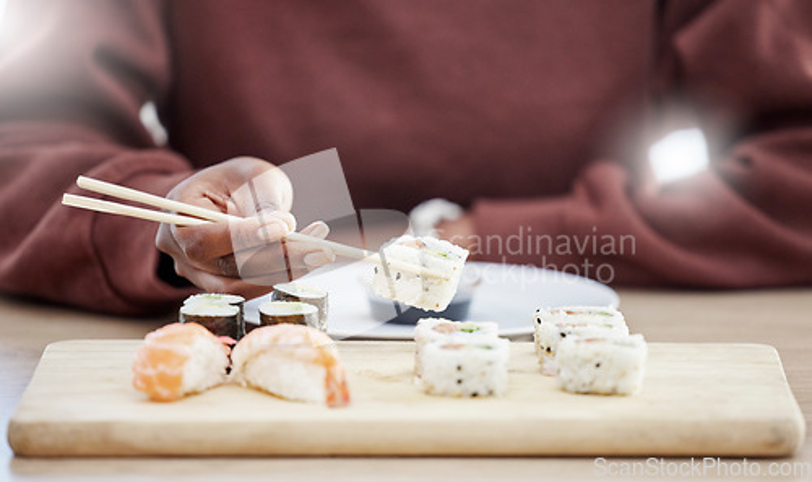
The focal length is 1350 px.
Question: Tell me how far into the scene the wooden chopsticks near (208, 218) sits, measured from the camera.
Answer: 71.7 cm.

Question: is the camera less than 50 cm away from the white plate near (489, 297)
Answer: Nope.

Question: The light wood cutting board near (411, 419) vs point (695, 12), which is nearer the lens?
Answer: The light wood cutting board near (411, 419).

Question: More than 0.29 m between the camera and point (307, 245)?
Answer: Yep.

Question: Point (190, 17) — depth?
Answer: 110.0 cm.

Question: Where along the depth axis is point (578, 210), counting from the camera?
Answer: 101.0 cm.

